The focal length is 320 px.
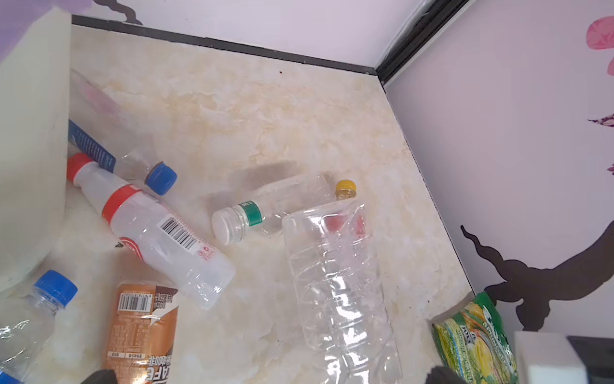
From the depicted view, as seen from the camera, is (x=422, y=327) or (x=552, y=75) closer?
(x=422, y=327)

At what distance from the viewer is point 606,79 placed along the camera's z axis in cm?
53.2

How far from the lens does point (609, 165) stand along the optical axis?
1.749 ft

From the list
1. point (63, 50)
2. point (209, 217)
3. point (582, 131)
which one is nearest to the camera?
point (63, 50)

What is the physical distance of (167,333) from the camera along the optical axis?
0.267 m

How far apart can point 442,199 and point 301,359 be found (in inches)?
19.21

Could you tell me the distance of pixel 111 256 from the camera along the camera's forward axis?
0.314 m

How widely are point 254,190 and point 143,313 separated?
225mm

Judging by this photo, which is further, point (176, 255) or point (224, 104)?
point (224, 104)

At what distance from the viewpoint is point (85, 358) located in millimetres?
268

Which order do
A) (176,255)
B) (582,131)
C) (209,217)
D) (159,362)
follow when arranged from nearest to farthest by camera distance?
(159,362) < (176,255) < (209,217) < (582,131)

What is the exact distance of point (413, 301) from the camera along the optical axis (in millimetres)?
529

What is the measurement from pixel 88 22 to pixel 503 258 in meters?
0.780

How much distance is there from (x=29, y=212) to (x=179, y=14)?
0.417m

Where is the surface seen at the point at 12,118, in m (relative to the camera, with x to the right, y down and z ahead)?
(-0.119, -0.028, 0.118)

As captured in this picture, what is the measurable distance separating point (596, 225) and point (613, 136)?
0.407 feet

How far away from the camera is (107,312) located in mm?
292

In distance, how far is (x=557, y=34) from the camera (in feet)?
1.880

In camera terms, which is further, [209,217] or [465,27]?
[465,27]

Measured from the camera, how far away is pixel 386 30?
2.388 ft

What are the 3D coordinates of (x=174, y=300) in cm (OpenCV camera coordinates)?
(-12.2, 9.4, 28.1)

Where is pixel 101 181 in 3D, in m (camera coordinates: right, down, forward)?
(-0.211, -0.011, 0.307)

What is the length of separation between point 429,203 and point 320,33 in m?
0.377
